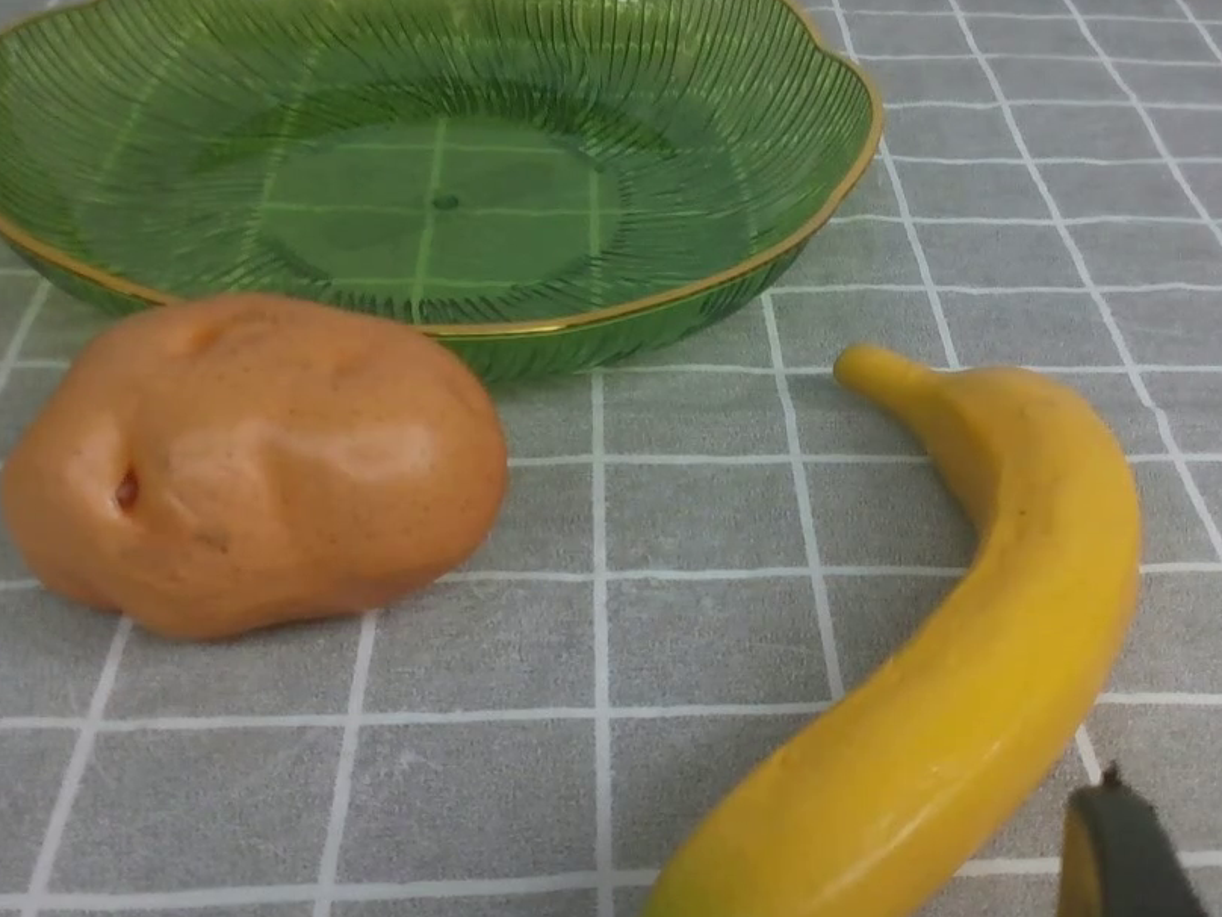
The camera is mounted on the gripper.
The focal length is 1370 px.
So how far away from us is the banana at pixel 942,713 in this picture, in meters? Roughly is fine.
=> 0.23 m
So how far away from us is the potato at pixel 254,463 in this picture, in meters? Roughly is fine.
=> 0.25 m
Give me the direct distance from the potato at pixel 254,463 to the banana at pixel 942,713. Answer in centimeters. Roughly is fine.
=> 13 cm
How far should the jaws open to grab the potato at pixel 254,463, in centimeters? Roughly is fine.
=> 6 cm
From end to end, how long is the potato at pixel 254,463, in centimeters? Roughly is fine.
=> 9 cm
